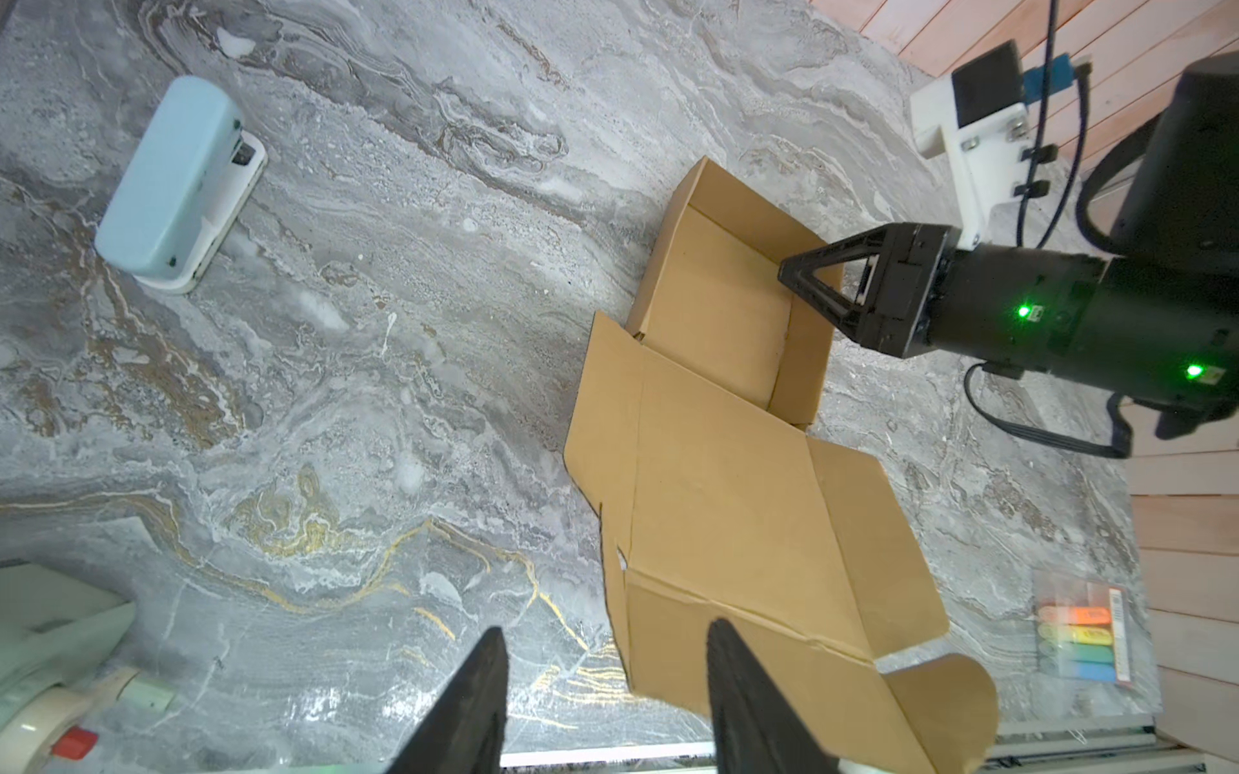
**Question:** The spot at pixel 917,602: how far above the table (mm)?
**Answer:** roughly 124mm

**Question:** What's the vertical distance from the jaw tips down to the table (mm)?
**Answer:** roughly 207mm

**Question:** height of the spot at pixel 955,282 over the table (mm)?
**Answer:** roughly 164mm

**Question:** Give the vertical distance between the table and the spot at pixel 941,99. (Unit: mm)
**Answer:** roughly 181mm

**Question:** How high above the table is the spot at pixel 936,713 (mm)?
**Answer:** roughly 153mm

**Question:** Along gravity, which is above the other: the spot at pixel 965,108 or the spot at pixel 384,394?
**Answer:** the spot at pixel 965,108

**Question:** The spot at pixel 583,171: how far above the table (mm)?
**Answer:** roughly 0mm

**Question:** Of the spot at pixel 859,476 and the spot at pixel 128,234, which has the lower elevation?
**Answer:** the spot at pixel 128,234

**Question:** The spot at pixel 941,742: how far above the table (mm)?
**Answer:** roughly 158mm

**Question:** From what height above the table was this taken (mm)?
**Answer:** roughly 305mm

